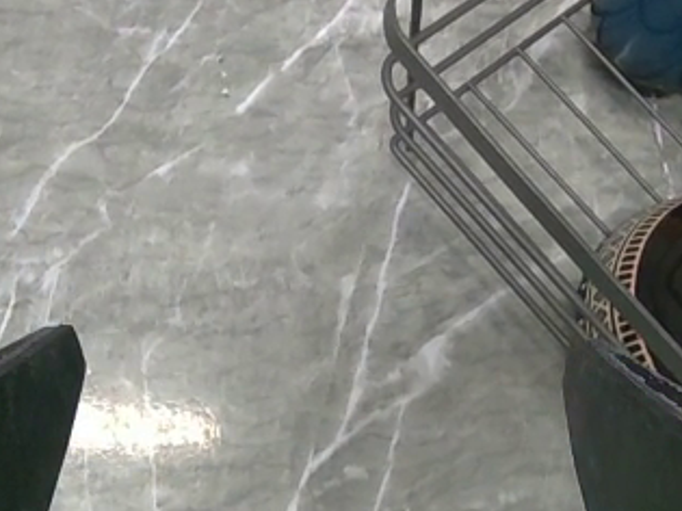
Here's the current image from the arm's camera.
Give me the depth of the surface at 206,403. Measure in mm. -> 320
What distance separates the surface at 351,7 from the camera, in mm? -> 387
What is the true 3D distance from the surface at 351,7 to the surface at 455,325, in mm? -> 154
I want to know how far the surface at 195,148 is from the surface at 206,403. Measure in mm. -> 106
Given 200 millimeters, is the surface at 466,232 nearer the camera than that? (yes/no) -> No
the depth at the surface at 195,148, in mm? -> 353
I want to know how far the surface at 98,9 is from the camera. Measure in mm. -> 367
